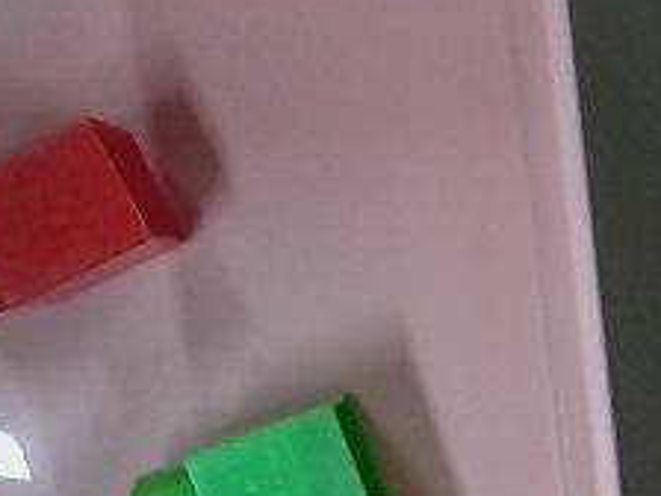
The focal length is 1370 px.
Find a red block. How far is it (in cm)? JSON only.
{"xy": [60, 214], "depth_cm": 31.0}
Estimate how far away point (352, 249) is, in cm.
34.3
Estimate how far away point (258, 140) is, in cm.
34.0
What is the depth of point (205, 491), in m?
0.32
